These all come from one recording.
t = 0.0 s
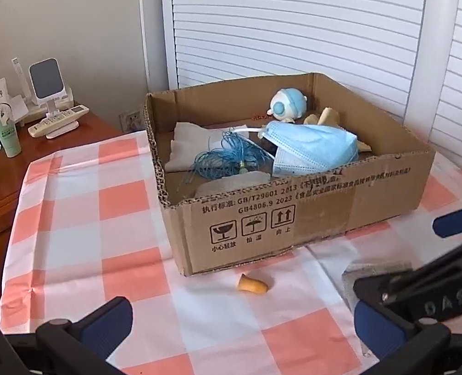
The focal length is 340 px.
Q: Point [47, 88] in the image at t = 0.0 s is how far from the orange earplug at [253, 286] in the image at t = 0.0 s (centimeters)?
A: About 60.4 cm apart.
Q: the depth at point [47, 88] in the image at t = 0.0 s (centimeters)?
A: It's about 61.5 cm away.
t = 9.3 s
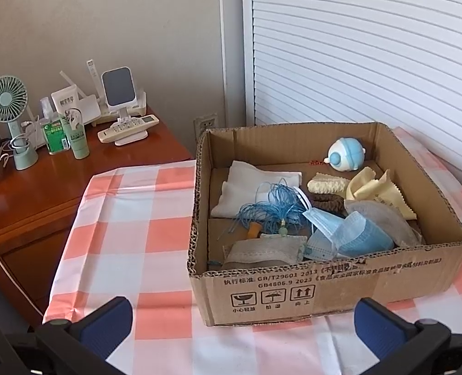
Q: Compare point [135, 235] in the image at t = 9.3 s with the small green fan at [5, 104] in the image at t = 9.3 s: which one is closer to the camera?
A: Point [135, 235] in the image at t = 9.3 s is the nearer one.
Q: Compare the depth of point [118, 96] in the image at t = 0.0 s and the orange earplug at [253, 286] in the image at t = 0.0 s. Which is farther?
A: Point [118, 96] in the image at t = 0.0 s is the farther one.
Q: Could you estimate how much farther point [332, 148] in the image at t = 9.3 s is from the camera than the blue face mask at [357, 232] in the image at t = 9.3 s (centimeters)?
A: Around 18.6 cm deeper.
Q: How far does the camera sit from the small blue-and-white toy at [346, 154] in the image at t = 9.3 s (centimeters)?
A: I'd say 42.8 cm.
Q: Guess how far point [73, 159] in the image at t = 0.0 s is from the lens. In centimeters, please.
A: 43.9 cm from the camera.
